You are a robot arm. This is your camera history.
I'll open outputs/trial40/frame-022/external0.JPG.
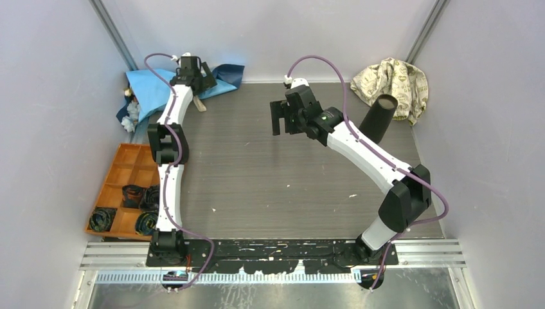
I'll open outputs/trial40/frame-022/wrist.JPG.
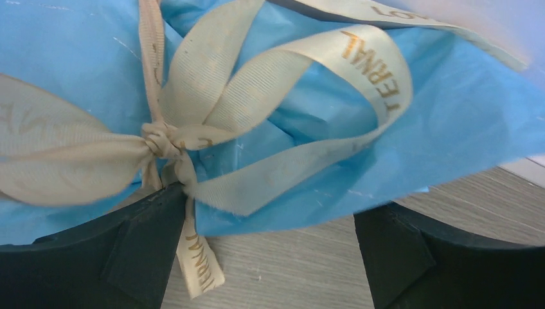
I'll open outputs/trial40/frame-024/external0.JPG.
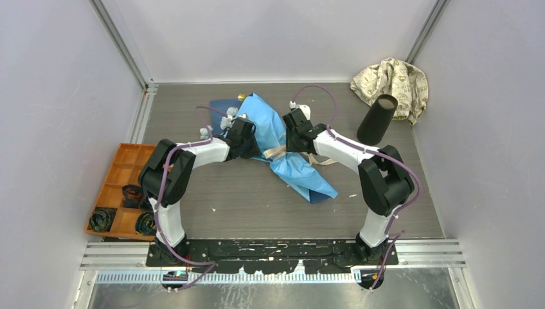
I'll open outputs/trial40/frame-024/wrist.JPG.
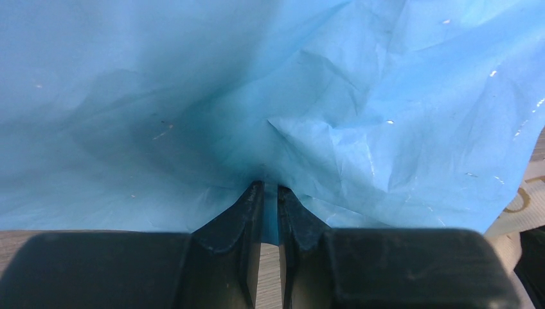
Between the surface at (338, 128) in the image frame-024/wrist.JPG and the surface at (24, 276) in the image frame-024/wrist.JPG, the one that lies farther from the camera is the surface at (338, 128) in the image frame-024/wrist.JPG.
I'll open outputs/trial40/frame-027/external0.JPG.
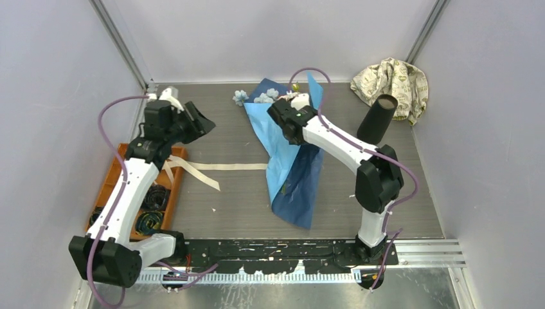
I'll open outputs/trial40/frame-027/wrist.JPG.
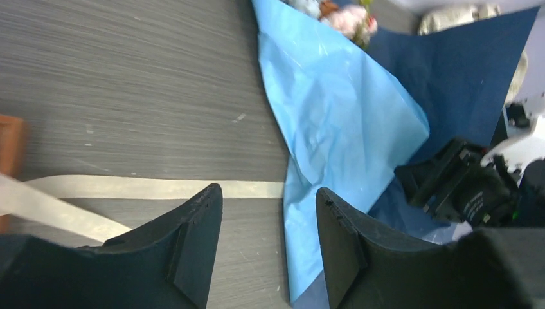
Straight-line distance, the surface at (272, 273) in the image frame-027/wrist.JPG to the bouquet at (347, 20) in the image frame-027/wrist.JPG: 16.1 inches.
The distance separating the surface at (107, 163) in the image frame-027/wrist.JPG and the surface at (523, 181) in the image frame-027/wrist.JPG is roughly 15.4 inches.
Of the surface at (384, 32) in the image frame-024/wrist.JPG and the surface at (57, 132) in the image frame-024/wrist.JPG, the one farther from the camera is the surface at (384, 32) in the image frame-024/wrist.JPG.
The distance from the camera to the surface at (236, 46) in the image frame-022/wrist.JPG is 4.3 inches.
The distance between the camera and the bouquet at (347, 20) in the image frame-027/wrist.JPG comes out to 16.9 inches.
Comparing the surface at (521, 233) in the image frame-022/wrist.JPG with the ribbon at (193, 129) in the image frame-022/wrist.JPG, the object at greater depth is the surface at (521, 233) in the image frame-022/wrist.JPG.
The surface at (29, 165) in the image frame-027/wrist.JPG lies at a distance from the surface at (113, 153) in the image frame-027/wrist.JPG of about 2.9 inches.
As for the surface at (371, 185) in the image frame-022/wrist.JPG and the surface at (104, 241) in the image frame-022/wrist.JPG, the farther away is the surface at (371, 185) in the image frame-022/wrist.JPG.
